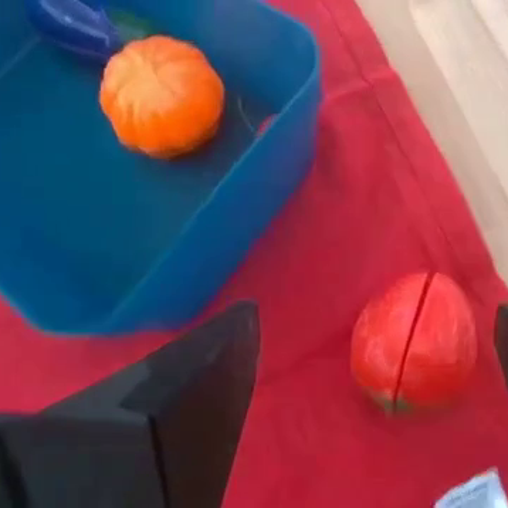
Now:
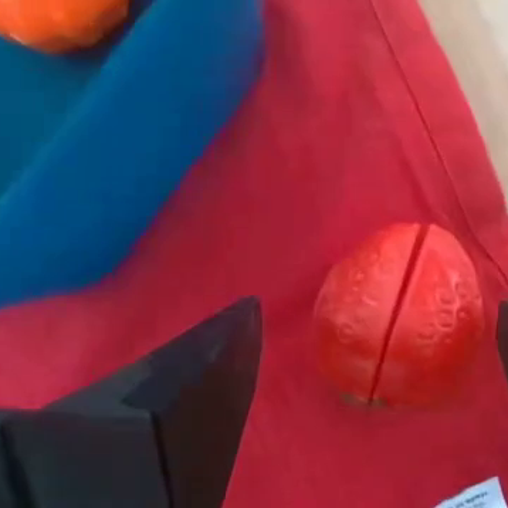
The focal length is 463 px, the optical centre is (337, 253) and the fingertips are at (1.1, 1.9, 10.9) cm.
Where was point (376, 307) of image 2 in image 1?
[395, 331]
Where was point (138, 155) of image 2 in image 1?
[235, 228]
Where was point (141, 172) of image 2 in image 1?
[234, 240]
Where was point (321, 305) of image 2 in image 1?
[355, 337]
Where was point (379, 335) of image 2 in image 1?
[398, 352]
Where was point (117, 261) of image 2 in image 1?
[204, 306]
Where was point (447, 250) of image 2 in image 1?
[449, 289]
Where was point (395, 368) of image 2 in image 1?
[411, 374]
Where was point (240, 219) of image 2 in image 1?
[294, 276]
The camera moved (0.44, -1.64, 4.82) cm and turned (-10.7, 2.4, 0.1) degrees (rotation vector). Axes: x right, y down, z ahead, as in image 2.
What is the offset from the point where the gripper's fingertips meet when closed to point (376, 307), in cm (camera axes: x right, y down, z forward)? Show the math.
Match in image 1: (395, 331)
Lens distortion: small
With the camera's turn undone = (395, 331) rotated by (10.7, -2.4, -0.1) degrees = (375, 244)
Disparity in y = 244 − 307 = -63 px
Pixels from centre = 244 − 253 = -9 px
Depth = (focal length × move down − pixels from centre × move ahead) ÷ disparity = (463 × (-1.64) − (-9) × 4.82) ÷ (-63) = (-759.32 − (-43.38)) ÷ (-63) = -715.94 ÷ (-63) = 11.4 cm
Right of the camera = (x − centre x) × depth ÷ focal length = (376 − 337) × 11.4 ÷ 463 = 1.0 cm
Down from the camera = (y − centre y) × depth ÷ focal length = (307 − 253) × 11.4 ÷ 463 = 1.3 cm
Offset = (right, down, depth) − fingertips = (1.0, 1.3, 11.4) − (1.1, 1.9, 10.9) = (-0.1, -0.6, 0.5) cm
Is that point where the fingertips would close? maybe
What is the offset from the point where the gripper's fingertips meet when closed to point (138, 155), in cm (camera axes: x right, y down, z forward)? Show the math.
Match in image 1: (235, 228)
Lens distortion: small
With the camera's turn undone = (235, 228) rotated by (10.7, -2.4, -0.1) degrees = (211, 139)
Disparity in x = 211 − 138 = 73 px
Pixels from centre = 211 − 337 = -126 px
Depth = (focal length × move right − pixels from centre × move ahead) ÷ disparity = (463 × 0.44 − (-126) × 4.82) ÷ 73 = (203.72 − (-607.32)) ÷ 73 = 811.04 ÷ 73 = 11.1 cm
Right of the camera = (x − centre x) × depth ÷ focal length = (138 − 337) × 11.1 ÷ 463 = -4.8 cm
Down from the camera = (y − centre y) × depth ÷ focal length = (155 − 253) × 11.1 ÷ 463 = -2.3 cm
Offset = (right, down, depth) − fingertips = (-4.8, -2.3, 11.1) − (1.1, 1.9, 10.9) = (-5.9, -4.2, 0.2) cm
Is that point where the fingertips would close? no
